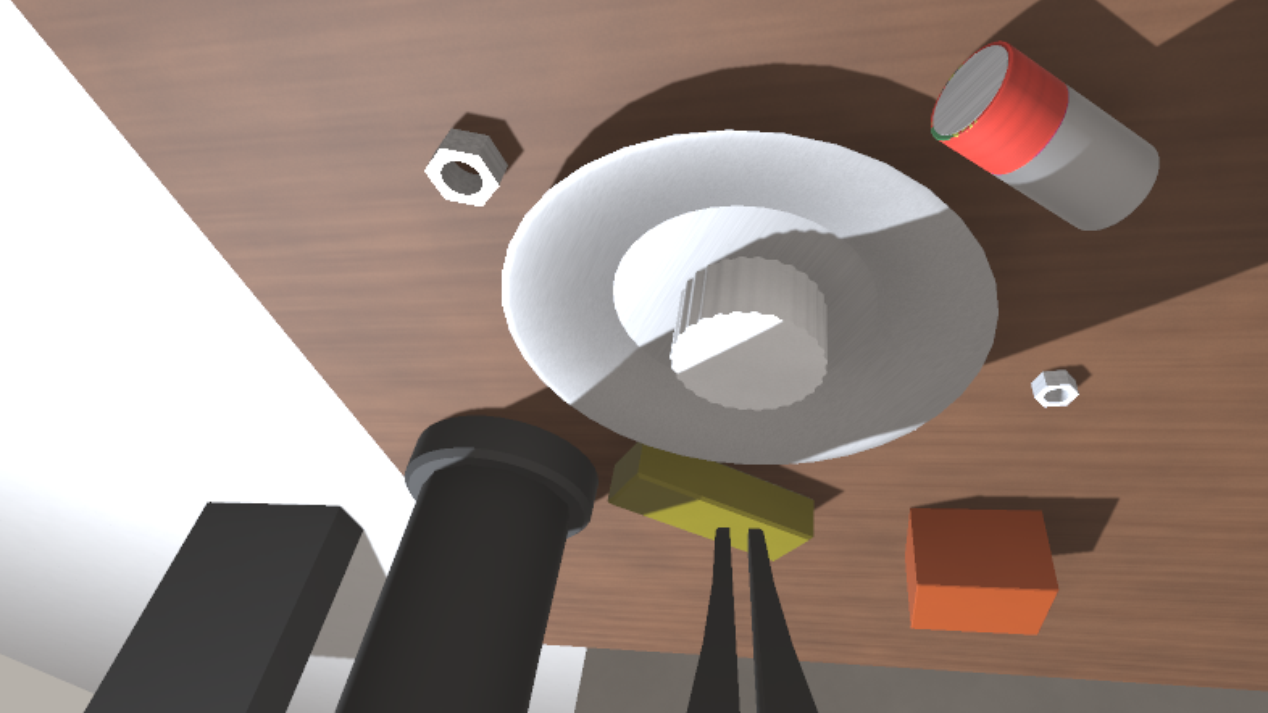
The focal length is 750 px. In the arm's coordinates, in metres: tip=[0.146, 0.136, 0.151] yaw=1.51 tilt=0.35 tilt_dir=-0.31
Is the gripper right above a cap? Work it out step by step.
Cap: at (750, 334)
Going straight down, the gripper lands at: (762, 200)
Gap right in the image ≈ 0.000 m
Gap up in the image ≈ -0.036 m
Image right, in the arm's axes = (cos(yaw), sin(yaw)) = (cos(1.51), sin(1.51)) = (0.061, 0.998)
Image up, in the arm's axes = (-sin(yaw), cos(yaw)) = (-0.998, 0.061)
Move = gap right * image right + gap up * image up = 0.000 * (0.061, 0.998) + (-0.036) * (-0.998, 0.061) = (0.036, -0.002) m
Goal = tip + move = (0.146, 0.136) + (0.036, -0.002) = (0.182, 0.134) m
Distance to move = sqrt(0.036^2 + (-0.002)^2) = 0.036 m
Lined up (within 0.02 m)? 0.036 >= 0.02, so no
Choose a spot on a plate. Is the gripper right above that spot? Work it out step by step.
Plate: at (765, 204)
Going straight down, the gripper lands at: (762, 200)
Gap right in the image ≈ 0.001 m
Gap up in the image ≈ -0.003 m
Image right, in the arm's axes = (cos(yaw), sin(yaw)) = (cos(1.51), sin(1.51)) = (0.061, 0.998)
Image up, in the arm's axes = (-sin(yaw), cos(yaw)) = (-0.998, 0.061)
Move = gap right * image right + gap up * image up = 0.001 * (0.061, 0.998) + (-0.003) * (-0.998, 0.061) = (0.003, 0.001) m
Goal = tip + move = (0.146, 0.136) + (0.003, 0.001) = (0.149, 0.137) m
Distance to move = sqrt(0.003^2 + 0.001^2) = 0.003 m
Lined up (within 0.02 m)? 0.003 < 0.02, so yes
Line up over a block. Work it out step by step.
Block: at (710, 499)
Going straight down, the gripper lands at: (762, 200)
Gap right in the image ≈ -0.010 m
Gap up in the image ≈ -0.156 m
Image right, in the arm's axes = (cos(yaw), sin(yaw)) = (cos(1.51), sin(1.51)) = (0.061, 0.998)
Image up, in the arm's axes = (-sin(yaw), cos(yaw)) = (-0.998, 0.061)
Move = gap right * image right + gap up * image up = -0.010 * (0.061, 0.998) + (-0.156) * (-0.998, 0.061) = (0.155, -0.019) m
Goal = tip + move = (0.146, 0.136) + (0.155, -0.019) = (0.301, 0.117) m
Distance to move = sqrt(0.155^2 + (-0.019)^2) = 0.156 m
Lined up before the move (within 0.02 m)? 0.156 >= 0.02, so no
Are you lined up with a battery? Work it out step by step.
Battery: at (1044, 137)
Going straight down, the gripper lands at: (762, 200)
Gap right in the image ≈ 0.063 m
Gap up in the image ≈ 0.039 m
Image right, in the arm's axes = (cos(yaw), sin(yaw)) = (cos(1.51), sin(1.51)) = (0.061, 0.998)
Image up, in the arm's axes = (-sin(yaw), cos(yaw)) = (-0.998, 0.061)
Move = gap right * image right + gap up * image up = 0.063 * (0.061, 0.998) + 0.039 * (-0.998, 0.061) = (-0.035, 0.065) m
Goal = tip + move = (0.146, 0.136) + (-0.035, 0.065) = (0.111, 0.201) m
Distance to move = sqrt((-0.035)^2 + 0.065^2) = 0.074 m
Lined up (within 0.02 m)? 0.074 >= 0.02, so no
